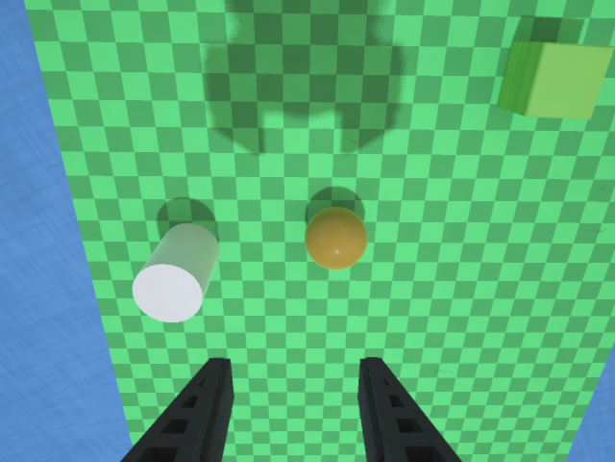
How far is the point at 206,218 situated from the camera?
238mm

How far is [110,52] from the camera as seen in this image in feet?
0.656

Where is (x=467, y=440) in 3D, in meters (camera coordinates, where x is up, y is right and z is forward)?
(-0.163, 0.124, 0.320)

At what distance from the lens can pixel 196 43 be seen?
19.9 cm

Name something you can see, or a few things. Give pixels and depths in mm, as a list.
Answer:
- cube (553, 79): 179 mm
- cylinder (177, 273): 198 mm
- ball (335, 238): 208 mm

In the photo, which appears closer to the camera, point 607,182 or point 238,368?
point 607,182

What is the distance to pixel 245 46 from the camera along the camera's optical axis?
200 millimetres

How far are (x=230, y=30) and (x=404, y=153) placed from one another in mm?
108

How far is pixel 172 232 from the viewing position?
0.230m

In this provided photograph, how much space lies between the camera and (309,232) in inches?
8.50

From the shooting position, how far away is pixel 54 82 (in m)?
0.205

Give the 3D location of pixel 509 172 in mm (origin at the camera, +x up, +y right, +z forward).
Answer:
(32, 113, 229)

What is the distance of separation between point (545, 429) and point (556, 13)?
0.951ft

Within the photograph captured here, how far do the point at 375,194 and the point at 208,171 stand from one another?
0.309 feet

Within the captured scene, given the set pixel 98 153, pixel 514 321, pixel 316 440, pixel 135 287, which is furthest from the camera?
pixel 316 440

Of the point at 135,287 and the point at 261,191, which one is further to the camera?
the point at 261,191

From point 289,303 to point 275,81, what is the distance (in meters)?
0.134

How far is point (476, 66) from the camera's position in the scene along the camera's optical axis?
0.205 meters
